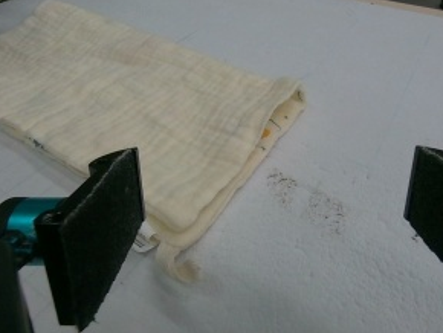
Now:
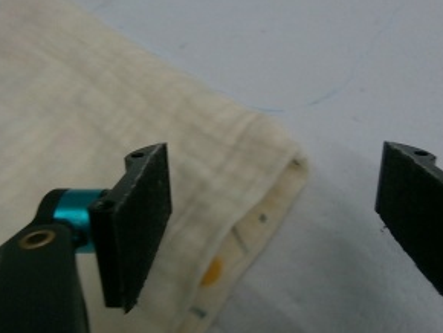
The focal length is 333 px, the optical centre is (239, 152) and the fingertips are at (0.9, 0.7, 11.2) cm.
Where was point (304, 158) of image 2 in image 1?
[303, 91]
